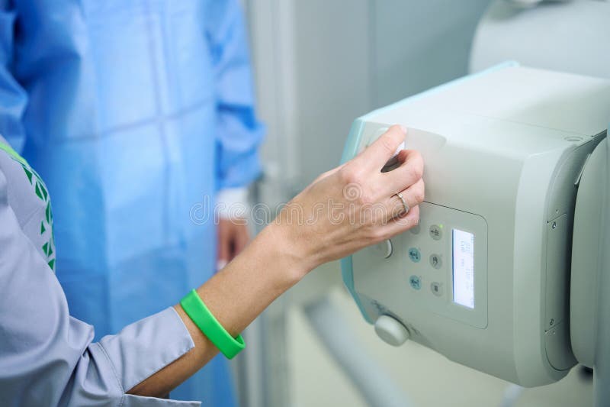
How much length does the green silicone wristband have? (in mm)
Estimated 71 mm.
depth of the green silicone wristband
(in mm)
It's about 936 mm away.
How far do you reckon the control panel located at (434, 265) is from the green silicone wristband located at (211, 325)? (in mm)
212 mm
